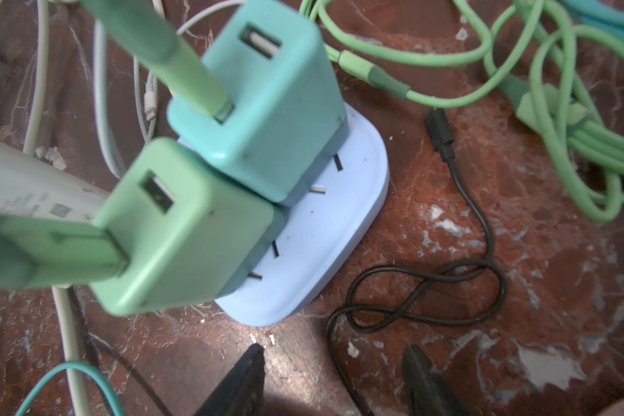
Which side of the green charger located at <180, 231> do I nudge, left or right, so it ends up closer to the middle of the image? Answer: Left
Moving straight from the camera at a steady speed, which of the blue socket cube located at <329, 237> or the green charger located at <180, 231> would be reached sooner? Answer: The green charger
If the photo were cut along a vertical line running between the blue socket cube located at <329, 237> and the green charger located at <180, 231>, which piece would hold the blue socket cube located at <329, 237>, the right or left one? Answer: Right
